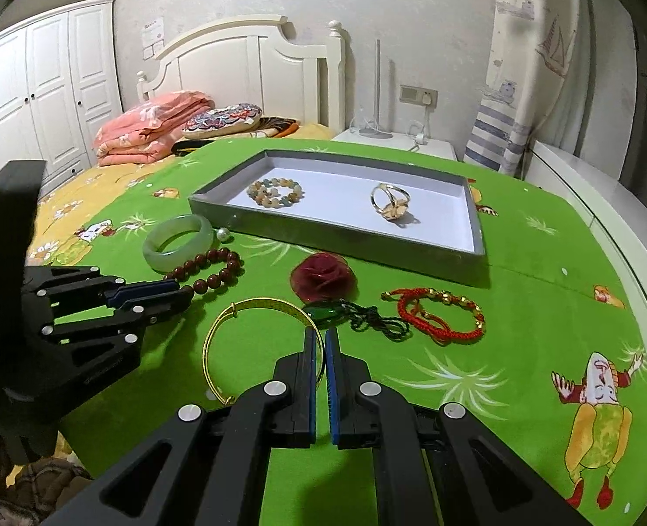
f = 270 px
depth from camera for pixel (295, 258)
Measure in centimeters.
23.4 centimeters
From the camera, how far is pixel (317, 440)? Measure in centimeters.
12.3 centimeters
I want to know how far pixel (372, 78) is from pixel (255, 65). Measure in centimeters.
61.9 centimeters
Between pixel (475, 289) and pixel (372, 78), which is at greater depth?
pixel (372, 78)
